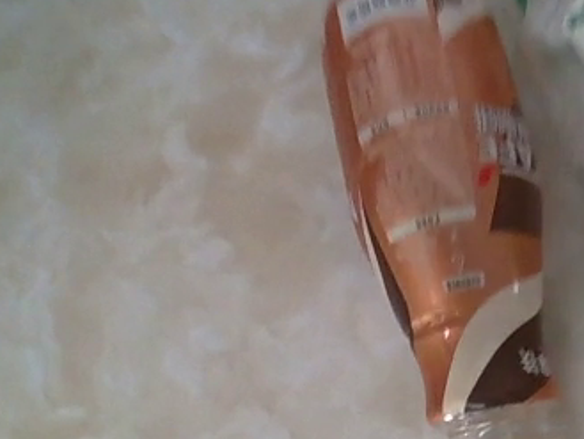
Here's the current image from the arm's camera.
Q: What's the z-distance of point (286, 185) from the camera, in m? A rough figure will do. Tell me briefly.
A: The depth of point (286, 185) is 0.28 m.
Q: Which of these is closer to the viewer: point (467, 226) or point (231, 271)? Use a full sentence.
A: Of point (467, 226) and point (231, 271), the lower depth value goes to point (467, 226).
Q: Could you estimate how much farther point (31, 372) is from the camera than point (425, 80), in m? A rough figure will do. Use a full sentence.
A: With point (425, 80) set to zero depth, point (31, 372) sits at 0.11 m.
Q: What's the z-distance of point (222, 384) from the camera, in m? A rough figure will do. Tell me briefly.
A: The photo places point (222, 384) at a depth of 0.26 m.
Q: Compute the norm of the vector from point (520, 358) to point (31, 372). Give it in m. A rough figure will do. Use a full sentence.
A: Measured in 3D, the distance from point (520, 358) to point (31, 372) is 0.22 m.
Q: What's the z-distance of point (520, 358) from the camera, in m? A rough figure will do. Use a full sentence.
A: Seen from the camera, point (520, 358) lies at a depth of 0.18 m.
